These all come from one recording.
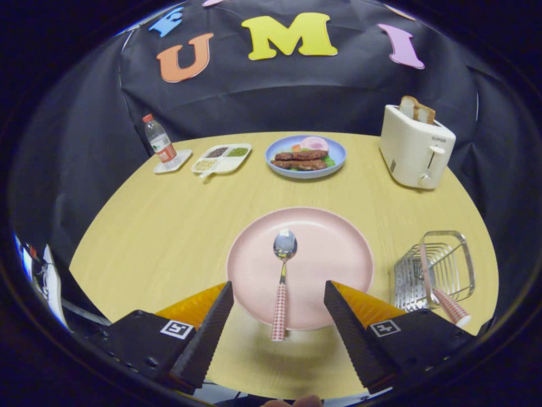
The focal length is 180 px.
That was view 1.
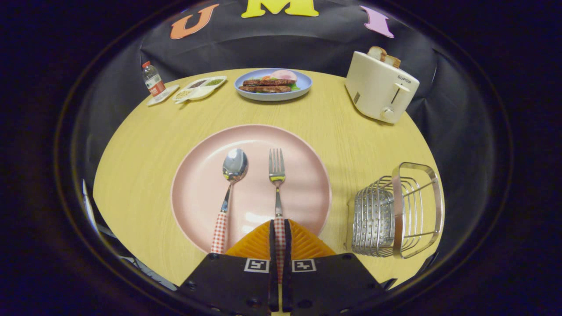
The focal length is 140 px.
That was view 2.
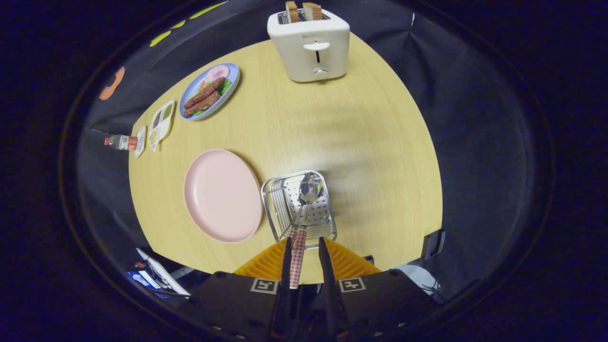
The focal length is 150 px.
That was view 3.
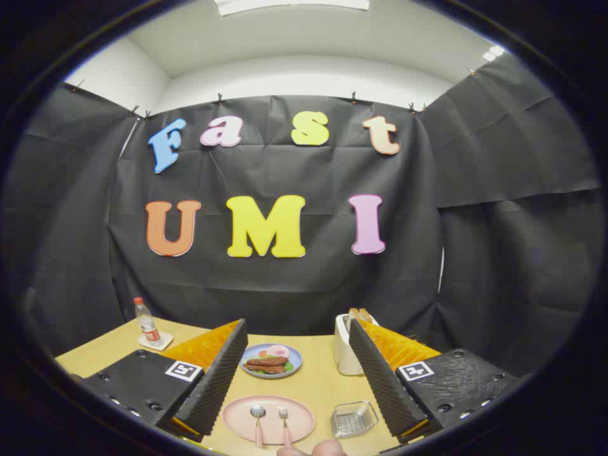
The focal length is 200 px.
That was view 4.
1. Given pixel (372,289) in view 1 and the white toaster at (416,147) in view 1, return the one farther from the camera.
white toaster at (416,147) in view 1
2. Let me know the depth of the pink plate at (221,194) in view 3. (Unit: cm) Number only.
27.8
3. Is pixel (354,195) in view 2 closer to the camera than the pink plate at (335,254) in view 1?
Yes
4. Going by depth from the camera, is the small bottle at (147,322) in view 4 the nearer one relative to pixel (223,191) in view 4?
Yes
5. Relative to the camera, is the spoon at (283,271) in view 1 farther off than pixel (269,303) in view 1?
Yes
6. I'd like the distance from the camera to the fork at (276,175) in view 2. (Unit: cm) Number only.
18.0
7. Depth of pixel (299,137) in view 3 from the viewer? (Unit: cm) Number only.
27.2
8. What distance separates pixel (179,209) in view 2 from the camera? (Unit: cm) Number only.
13.0
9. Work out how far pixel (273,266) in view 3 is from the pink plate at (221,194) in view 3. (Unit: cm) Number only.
24.7
